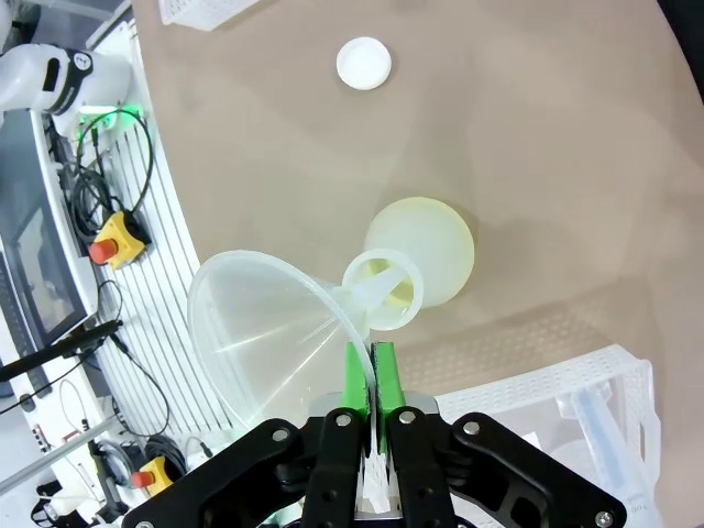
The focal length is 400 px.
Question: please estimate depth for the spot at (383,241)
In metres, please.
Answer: 0.37 metres.

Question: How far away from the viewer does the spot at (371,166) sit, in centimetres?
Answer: Maybe 38 centimetres.

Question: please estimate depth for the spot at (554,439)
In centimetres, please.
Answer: It's about 38 centimetres away.

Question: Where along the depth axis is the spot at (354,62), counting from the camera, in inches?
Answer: 14 inches.

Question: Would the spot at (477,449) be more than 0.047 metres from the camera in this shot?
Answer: Yes

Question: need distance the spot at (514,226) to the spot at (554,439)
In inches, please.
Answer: roughly 9 inches

